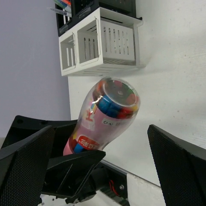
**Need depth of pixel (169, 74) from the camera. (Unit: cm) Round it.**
36

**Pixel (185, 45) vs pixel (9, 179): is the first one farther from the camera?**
Yes.

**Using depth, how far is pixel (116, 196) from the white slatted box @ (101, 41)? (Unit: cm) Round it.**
47

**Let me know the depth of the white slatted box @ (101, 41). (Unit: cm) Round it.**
32

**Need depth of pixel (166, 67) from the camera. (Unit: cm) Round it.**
36

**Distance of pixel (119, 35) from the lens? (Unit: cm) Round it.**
36

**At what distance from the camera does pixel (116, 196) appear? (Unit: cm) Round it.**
53

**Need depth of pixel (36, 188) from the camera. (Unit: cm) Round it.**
11

